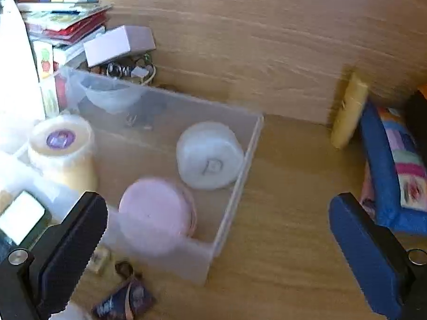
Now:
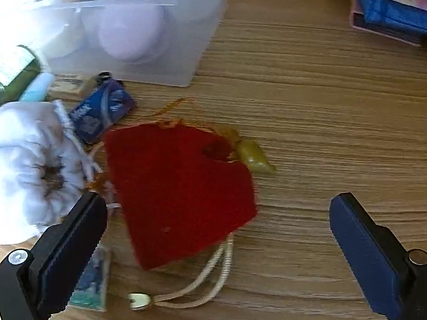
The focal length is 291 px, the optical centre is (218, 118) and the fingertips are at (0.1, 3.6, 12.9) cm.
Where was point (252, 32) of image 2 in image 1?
[269, 213]
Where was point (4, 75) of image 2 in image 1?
[13, 233]
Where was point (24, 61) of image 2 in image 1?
[34, 219]
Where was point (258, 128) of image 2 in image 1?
out of view
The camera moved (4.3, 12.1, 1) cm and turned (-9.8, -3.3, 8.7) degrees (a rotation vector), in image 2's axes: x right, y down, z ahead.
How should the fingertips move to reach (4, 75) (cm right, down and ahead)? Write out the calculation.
Same point in image 1: (13, 233)
Lens distortion: too large to triangulate
Estimated depth ≈ 19.8 cm
Right of the camera ≈ -18.4 cm
Down from the camera ≈ -3.7 cm
From the fingertips = (right, down, depth) - fingertips = (-18.4, -3.7, 19.8) - (0.1, 3.6, 12.9) = (-18.5, -7.3, 6.9) cm
Would closing now pinch that exact spot? no
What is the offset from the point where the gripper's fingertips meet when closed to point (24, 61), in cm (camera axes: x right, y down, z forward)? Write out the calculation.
Same point in image 1: (34, 219)
Lens distortion: too large to triangulate
Estimated depth ≈ 21.6 cm
Right of the camera ≈ -17.5 cm
Down from the camera ≈ -5.1 cm
From the fingertips = (right, down, depth) - fingertips = (-17.5, -5.1, 21.6) - (0.1, 3.6, 12.9) = (-17.6, -8.7, 8.7) cm
Would closing now pinch that exact spot? no
